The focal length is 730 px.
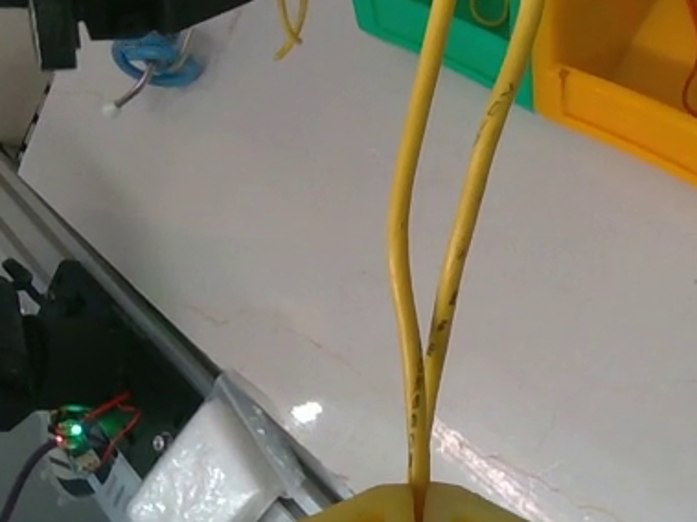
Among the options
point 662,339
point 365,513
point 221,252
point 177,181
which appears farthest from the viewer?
point 177,181

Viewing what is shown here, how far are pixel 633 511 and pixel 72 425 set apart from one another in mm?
363

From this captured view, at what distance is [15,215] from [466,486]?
484 mm

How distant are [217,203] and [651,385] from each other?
0.980 feet

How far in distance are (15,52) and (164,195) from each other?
284 mm

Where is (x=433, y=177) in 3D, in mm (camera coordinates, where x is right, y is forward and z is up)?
(45, 378, 44)

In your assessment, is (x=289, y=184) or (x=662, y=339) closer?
(x=662, y=339)

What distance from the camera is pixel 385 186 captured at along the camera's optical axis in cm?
39.6

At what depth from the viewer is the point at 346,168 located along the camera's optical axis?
416 mm

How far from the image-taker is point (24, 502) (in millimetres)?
578

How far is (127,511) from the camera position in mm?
451

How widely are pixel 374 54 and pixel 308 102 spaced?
5.4 cm

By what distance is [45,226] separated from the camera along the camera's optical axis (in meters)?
0.62

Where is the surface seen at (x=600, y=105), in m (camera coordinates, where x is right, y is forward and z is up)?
(0.100, 0.280, 0.062)

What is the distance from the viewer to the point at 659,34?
0.31 m

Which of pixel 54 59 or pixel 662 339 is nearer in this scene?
pixel 54 59

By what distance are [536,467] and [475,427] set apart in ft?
0.12

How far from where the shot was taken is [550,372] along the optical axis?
0.32 m

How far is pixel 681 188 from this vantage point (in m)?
0.30

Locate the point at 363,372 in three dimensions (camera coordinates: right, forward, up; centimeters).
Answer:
(0.9, 38.9, -6.0)

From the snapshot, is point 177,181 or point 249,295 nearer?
point 249,295

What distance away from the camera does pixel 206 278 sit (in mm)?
479

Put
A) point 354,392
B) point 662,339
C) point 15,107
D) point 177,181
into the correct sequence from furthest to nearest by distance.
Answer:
point 15,107 → point 177,181 → point 354,392 → point 662,339
